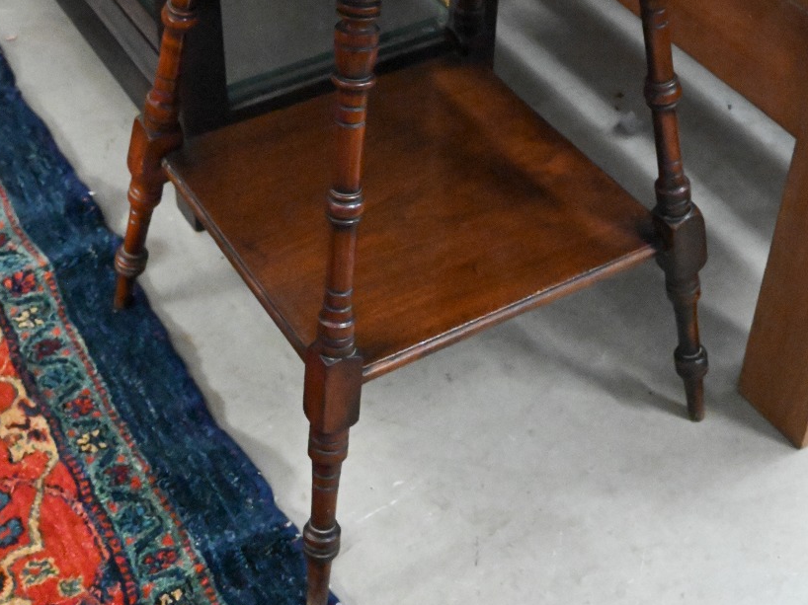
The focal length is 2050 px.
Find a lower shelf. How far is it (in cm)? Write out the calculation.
Pixel: (422, 213)
Edge pixels: (179, 191), (647, 221)
Apparent span = √((647 − 179)² + (221 − 191)²) = 469 px
True span ≈ 50.9 cm
Depth = focal length × true span / apparent span = 2050 × 50.9 / 469 = 222.5 cm
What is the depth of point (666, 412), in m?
2.371
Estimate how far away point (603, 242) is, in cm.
218.7
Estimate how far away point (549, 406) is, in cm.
237.2
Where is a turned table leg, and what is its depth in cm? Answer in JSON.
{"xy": [337, 296], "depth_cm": 195.8}
